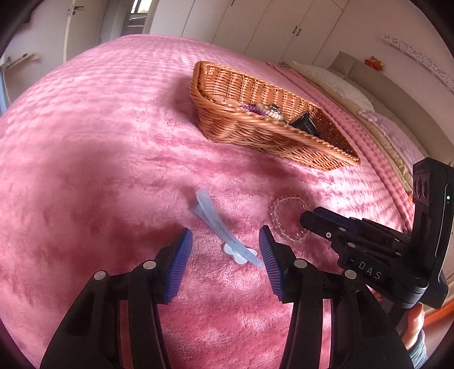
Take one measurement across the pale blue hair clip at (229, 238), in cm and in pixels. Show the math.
Physical span ~ 6.8 cm
Opposite edges: (196, 196), (248, 262)
Span in pixels = sqrt((248 - 196)**2 + (262 - 196)**2) = 84 px
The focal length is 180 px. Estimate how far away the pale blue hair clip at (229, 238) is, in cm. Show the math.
Distance from the camera = focal length * physical span / span in pixels = 180 * 6.8 / 84 = 14.6 cm
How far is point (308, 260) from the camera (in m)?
0.150
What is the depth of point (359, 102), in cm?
81.8
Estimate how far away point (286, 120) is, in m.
0.303
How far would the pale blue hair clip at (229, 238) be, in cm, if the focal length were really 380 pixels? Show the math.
Distance from the camera = focal length * physical span / span in pixels = 380 * 6.8 / 84 = 30.8 cm
